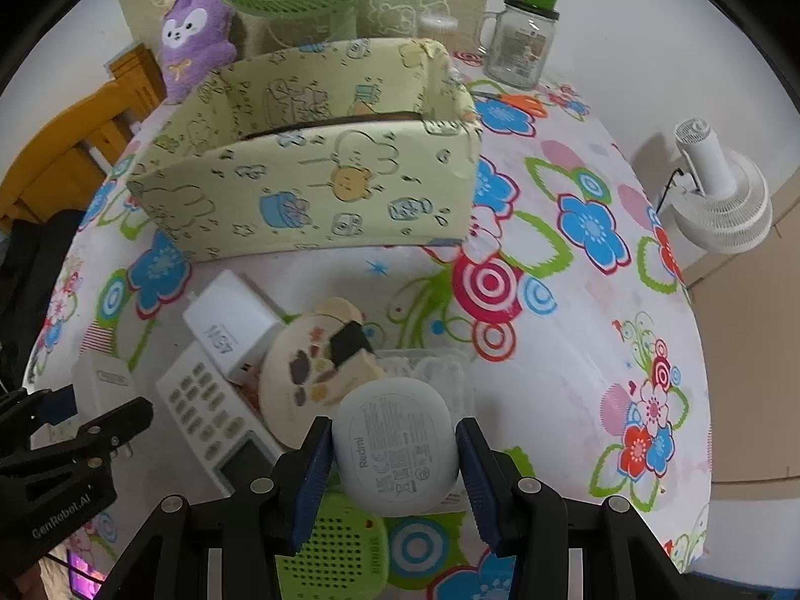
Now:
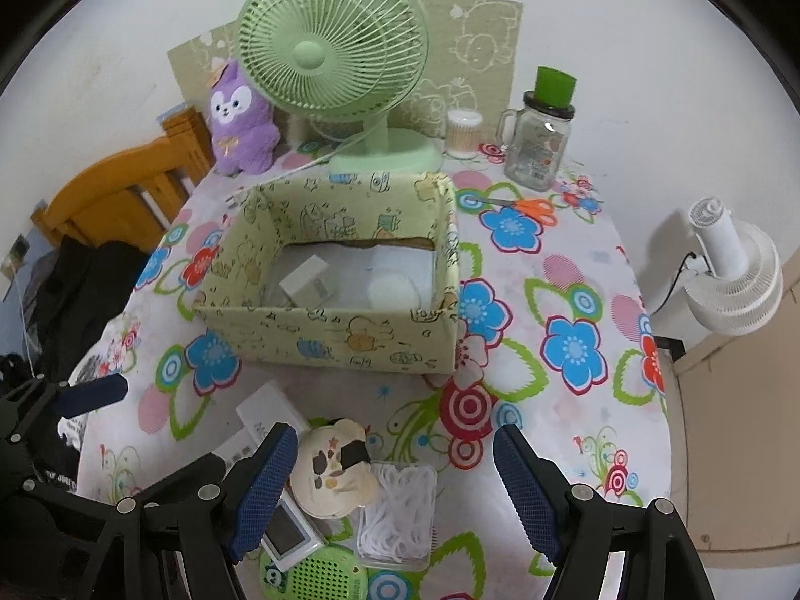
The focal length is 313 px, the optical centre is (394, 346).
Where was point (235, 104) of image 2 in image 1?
[188, 26]
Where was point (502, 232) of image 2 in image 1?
[492, 117]
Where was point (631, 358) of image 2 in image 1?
[649, 245]
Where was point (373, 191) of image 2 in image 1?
[351, 58]
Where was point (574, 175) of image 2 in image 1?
[556, 82]
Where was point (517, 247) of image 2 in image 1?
[510, 130]
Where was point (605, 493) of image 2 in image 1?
[653, 389]
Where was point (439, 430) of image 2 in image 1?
[456, 313]
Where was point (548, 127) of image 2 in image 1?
[532, 24]
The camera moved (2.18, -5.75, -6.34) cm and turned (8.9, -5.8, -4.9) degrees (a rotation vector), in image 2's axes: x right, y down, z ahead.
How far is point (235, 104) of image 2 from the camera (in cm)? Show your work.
Match in image 1: (188, 26)
Lens distortion: too large to triangulate
Estimated depth ≈ 33.2 cm
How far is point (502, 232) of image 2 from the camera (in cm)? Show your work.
Match in image 1: (492, 117)
Lens distortion: too large to triangulate
Estimated depth ≈ 34.7 cm
